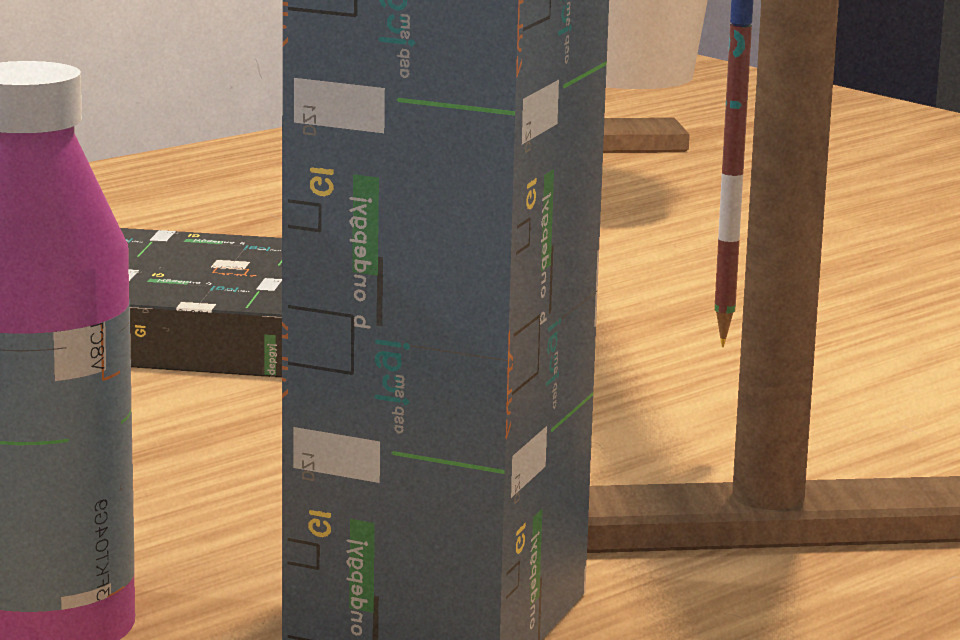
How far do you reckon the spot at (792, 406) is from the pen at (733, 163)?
95 millimeters
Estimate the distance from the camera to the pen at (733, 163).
830 millimeters
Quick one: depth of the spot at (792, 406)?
777 millimeters
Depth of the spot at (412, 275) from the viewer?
664 millimeters
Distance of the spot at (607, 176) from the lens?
1227 millimeters
